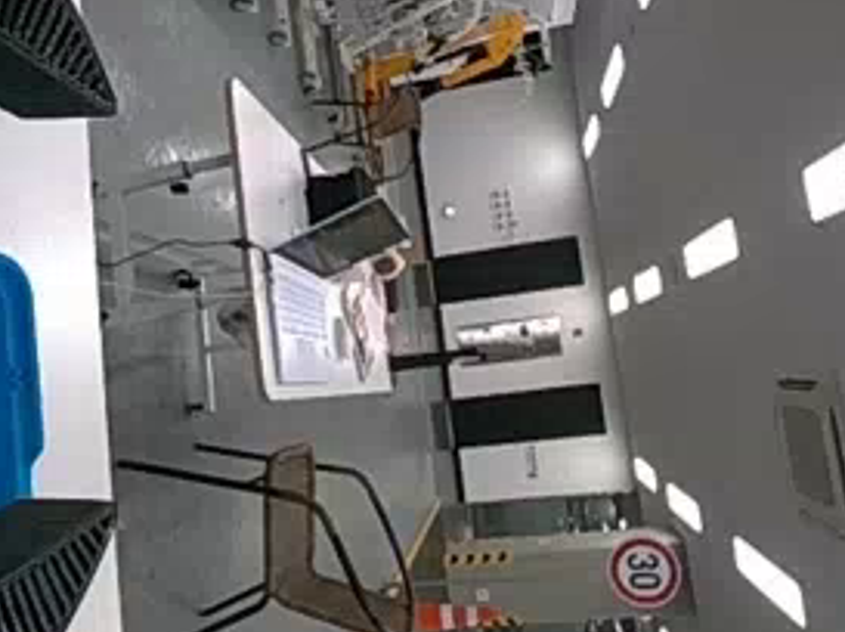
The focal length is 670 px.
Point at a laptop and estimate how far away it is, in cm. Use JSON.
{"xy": [363, 230], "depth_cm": 133.3}
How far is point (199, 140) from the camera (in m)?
2.815
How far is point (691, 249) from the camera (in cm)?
533.1
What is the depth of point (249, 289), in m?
1.153
